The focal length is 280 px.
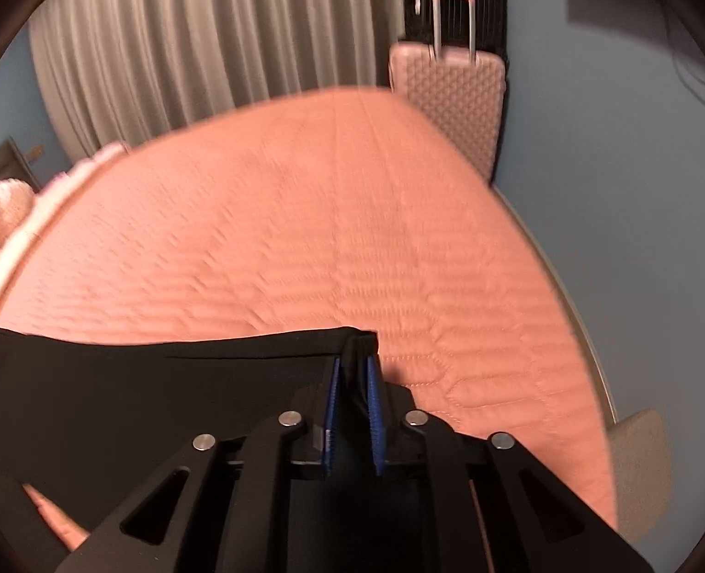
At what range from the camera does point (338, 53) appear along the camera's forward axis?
0.95 metres

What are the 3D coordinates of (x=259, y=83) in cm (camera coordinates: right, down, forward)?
(-43.3, -94.6, 104.5)

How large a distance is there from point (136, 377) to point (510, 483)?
24.8 centimetres

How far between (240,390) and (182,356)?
0.08 metres

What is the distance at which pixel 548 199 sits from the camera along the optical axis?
76.3 centimetres

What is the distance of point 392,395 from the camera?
0.09 metres

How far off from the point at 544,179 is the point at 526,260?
0.80 meters

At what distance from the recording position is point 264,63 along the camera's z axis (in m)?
0.97

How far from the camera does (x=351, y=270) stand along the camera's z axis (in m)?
0.23

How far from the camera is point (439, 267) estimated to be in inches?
8.82

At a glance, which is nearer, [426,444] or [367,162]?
[426,444]

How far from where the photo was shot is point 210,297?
22.2 centimetres

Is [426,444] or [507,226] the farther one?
[507,226]

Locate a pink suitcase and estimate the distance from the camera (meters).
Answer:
[451, 102], 0.830 meters

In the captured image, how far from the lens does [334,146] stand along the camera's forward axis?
388 mm

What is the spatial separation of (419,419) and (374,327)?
117 mm

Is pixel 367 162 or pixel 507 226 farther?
pixel 367 162

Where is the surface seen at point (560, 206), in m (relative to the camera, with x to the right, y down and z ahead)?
(0.643, -0.256, 0.702)
